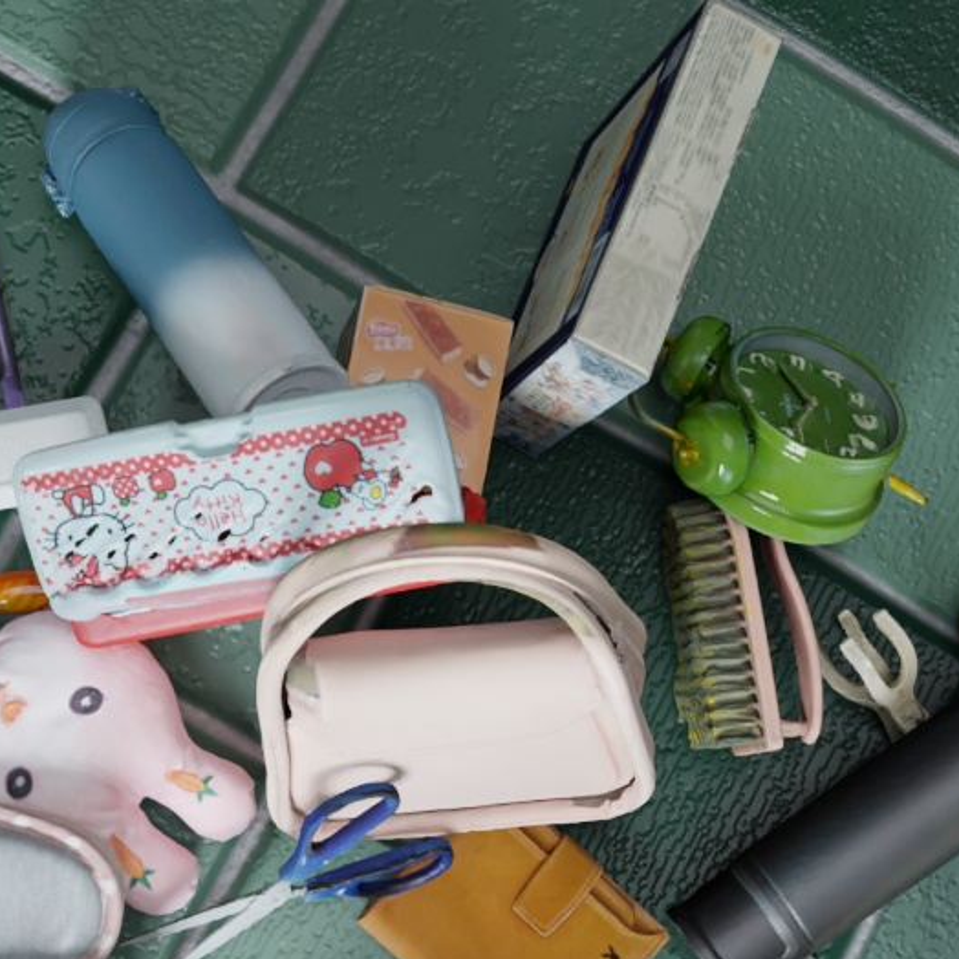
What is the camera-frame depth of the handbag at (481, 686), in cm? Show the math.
Opposite edges: (255, 679), (644, 679)
True size parallel to the image plane: about 17.7 cm
Size in pixels = 644 - 255 = 389 px
Focal length: about 1680 px
Depth = focal length * true size / size in pixels = 1680 * 17.7 / 389 = 76.4 cm
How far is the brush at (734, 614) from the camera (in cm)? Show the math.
Opposite edges: (716, 506), (735, 755)
True size parallel to the image plane: about 13.3 cm
Size in pixels = sqrt((735 - 716)^2 + (755 - 506)^2) = 250 px
Depth = focal length * true size / size in pixels = 1680 * 13.3 / 250 = 89.4 cm
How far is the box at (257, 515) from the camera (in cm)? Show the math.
Opposite edges: (31, 554), (460, 474)
True size parallel to the image plane: about 20.2 cm
Size in pixels = sqrt((460 - 31)^2 + (554 - 474)^2) = 436 px
Depth = focal length * true size / size in pixels = 1680 * 20.2 / 436 = 77.8 cm
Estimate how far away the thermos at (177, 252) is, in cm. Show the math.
Opposite edges: (63, 101), (282, 399)
True size parallel to the image plane: about 18.0 cm
Size in pixels = sqrt((282 - 63)^2 + (399 - 101)^2) = 370 px
Depth = focal length * true size / size in pixels = 1680 * 18.0 / 370 = 81.7 cm
